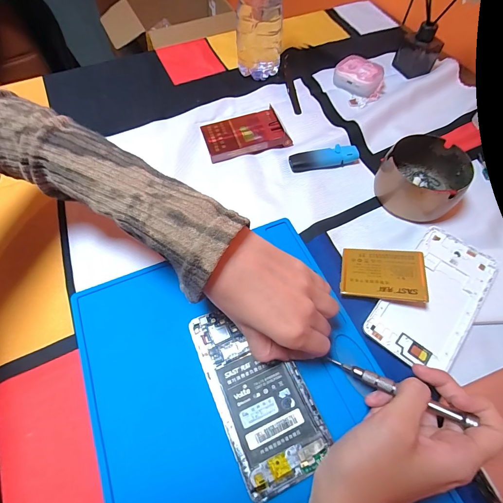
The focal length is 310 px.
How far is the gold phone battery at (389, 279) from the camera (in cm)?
29.4
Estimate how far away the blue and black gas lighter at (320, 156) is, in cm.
37.9
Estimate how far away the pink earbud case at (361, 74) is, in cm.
45.5
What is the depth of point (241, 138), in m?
0.39
